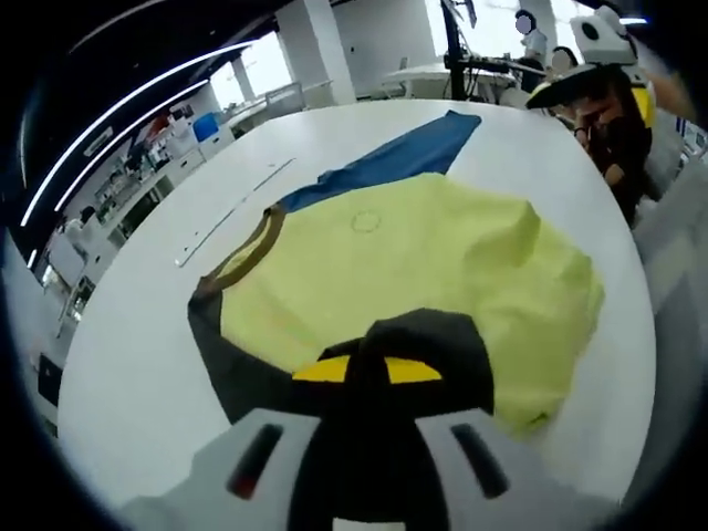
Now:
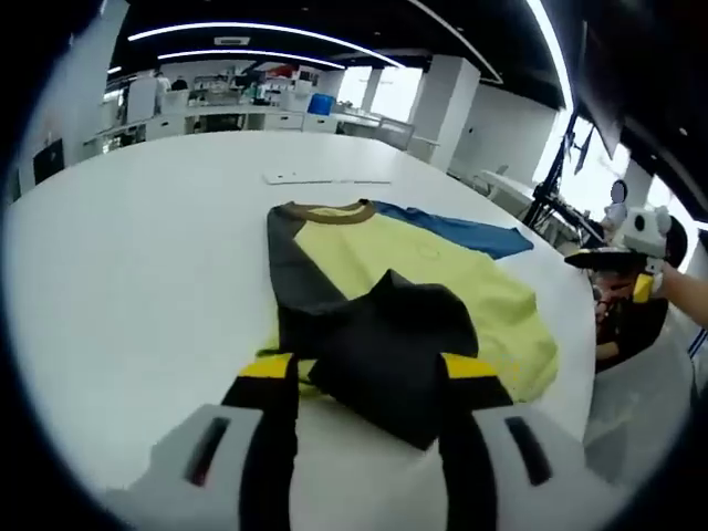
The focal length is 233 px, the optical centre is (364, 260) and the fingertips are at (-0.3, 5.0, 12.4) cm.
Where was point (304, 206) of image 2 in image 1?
[213, 273]
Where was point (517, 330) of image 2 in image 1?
[529, 268]
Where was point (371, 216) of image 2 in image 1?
[281, 225]
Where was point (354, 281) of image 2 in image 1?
[290, 342]
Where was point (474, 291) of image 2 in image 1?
[448, 242]
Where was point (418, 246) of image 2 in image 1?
[351, 219]
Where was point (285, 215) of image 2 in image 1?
[201, 304]
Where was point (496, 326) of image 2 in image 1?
[500, 287]
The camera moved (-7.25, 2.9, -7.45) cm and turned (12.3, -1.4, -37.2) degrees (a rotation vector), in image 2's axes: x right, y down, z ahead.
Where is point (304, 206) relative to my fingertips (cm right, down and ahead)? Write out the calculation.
In image 1: (213, 273)
Lens distortion: too large to triangulate
Depth ≈ 31.3 cm
Right of the camera ≈ -8.4 cm
Down from the camera ≈ -7.5 cm
Offset = (right, down, depth) − fingertips = (-8.4, -7.5, 31.3) − (-0.3, 5.0, 12.4) = (-8.1, -12.5, 18.9) cm
Between the fingers? no
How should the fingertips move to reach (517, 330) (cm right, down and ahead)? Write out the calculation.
In image 1: (529, 268)
Lens distortion: large, but it has little effect on this depth
Without the rotation = (529, 268) rotated by (-12.3, 1.4, 37.2) degrees = (492, 428)
Parallax in y = 428 − 330 = 98 px
Pixels from centre = 428 − 260 = 168 px
Depth = (focal length × move down − pixels from centre × move ahead) / parallax = (233 × 2.9 − 168 × (-7.45)) / 98 = (675.7 − (-1251.6)) / 98 = 1927.3 / 98 = 19.7 cm
Right of the camera ≈ 15.9 cm
Down from the camera ≈ 7.3 cm
Offset = (right, down, depth) − fingertips = (15.9, 7.3, 19.7) − (-0.3, 5.0, 12.4) = (16.2, 2.3, 7.3) cm
Between the fingers? no
